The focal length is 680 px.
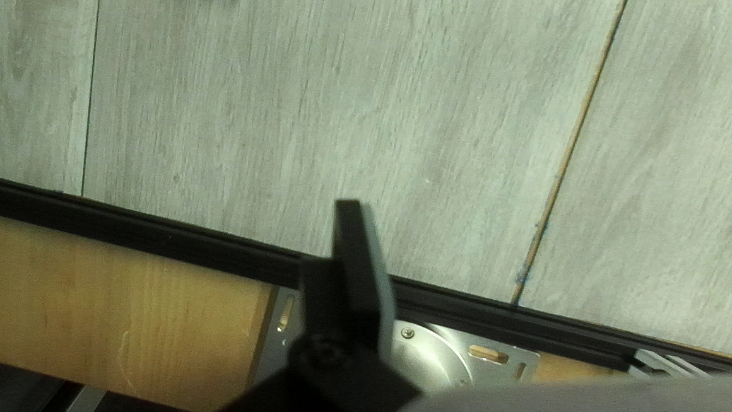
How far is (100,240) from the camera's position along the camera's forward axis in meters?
0.464

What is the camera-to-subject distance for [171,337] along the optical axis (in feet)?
1.626

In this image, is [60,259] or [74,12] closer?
[74,12]

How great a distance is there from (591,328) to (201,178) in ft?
0.924

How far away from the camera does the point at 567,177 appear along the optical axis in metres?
0.443

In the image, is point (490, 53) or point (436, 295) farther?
point (436, 295)

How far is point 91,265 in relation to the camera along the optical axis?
0.481 metres

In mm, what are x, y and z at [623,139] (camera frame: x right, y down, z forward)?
(154, -40, 434)

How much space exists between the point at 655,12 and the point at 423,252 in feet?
0.642

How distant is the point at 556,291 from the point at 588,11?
0.583 ft

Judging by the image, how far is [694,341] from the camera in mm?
475

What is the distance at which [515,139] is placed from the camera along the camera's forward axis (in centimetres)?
43.7

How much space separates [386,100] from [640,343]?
0.767 feet

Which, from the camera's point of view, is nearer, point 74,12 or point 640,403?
point 640,403

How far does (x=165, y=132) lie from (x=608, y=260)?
0.303 m

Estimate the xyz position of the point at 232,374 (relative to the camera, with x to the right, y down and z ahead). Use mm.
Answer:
(-101, 127, 500)

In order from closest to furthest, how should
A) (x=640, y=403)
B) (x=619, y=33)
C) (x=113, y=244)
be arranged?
(x=640, y=403)
(x=619, y=33)
(x=113, y=244)

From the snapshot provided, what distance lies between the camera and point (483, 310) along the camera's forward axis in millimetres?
468

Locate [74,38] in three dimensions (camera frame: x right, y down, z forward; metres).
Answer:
(-0.190, -0.109, 0.429)

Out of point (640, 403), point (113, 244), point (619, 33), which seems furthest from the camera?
point (113, 244)

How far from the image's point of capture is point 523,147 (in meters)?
0.439

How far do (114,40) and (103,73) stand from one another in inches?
0.92

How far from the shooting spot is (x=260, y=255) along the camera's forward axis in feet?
1.521
